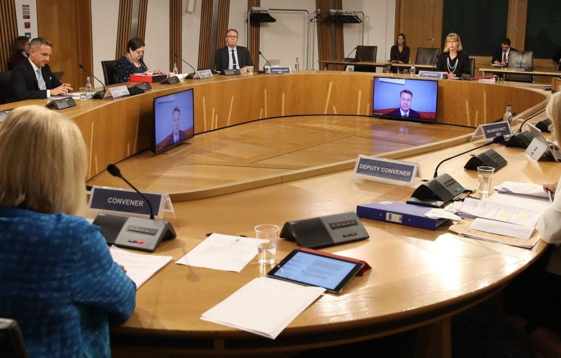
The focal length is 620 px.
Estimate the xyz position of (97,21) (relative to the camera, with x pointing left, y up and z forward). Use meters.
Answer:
(2.42, 2.09, 8.29)

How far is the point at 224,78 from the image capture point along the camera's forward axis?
664cm

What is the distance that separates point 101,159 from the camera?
454 centimetres

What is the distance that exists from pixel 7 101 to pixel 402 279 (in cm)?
439

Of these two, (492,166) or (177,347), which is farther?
(492,166)

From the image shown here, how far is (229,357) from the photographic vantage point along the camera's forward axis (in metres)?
2.31

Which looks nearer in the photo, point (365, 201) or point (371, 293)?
point (371, 293)

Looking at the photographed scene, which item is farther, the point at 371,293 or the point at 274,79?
the point at 274,79

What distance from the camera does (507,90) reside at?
257 inches

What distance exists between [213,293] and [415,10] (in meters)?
11.5

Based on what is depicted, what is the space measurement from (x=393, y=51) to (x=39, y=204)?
9913 mm

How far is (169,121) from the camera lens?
5.34 meters

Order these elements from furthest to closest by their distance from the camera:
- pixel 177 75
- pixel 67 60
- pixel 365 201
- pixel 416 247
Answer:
1. pixel 67 60
2. pixel 177 75
3. pixel 365 201
4. pixel 416 247

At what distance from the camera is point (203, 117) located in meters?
6.22

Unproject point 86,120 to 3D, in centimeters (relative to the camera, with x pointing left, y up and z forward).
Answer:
(128, 39, 416)

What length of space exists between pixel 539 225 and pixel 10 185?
5.26 feet

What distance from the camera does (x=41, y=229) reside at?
1278 mm

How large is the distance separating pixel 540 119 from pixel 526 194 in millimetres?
2318

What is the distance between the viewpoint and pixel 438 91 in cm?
694

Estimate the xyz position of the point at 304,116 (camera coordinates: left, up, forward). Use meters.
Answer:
(-0.29, 0.76, 7.50)

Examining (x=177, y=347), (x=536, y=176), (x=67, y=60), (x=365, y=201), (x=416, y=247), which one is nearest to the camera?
(x=177, y=347)

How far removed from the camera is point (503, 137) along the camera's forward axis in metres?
3.68

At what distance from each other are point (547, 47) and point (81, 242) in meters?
11.7
